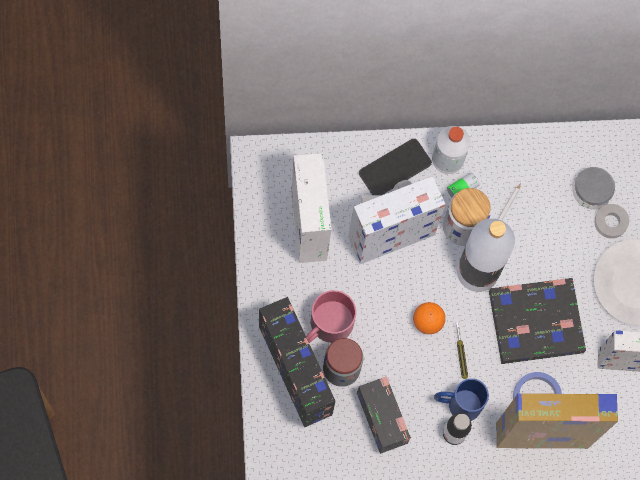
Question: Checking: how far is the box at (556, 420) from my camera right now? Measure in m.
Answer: About 3.20 meters.

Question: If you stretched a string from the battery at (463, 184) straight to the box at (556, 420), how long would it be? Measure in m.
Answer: About 0.62 meters.

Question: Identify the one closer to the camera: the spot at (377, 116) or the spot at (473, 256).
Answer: The spot at (473, 256).

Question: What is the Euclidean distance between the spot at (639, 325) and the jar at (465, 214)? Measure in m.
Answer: About 0.43 meters.

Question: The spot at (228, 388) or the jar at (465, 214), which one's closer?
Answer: The jar at (465, 214).

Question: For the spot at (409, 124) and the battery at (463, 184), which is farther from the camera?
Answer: The spot at (409, 124).

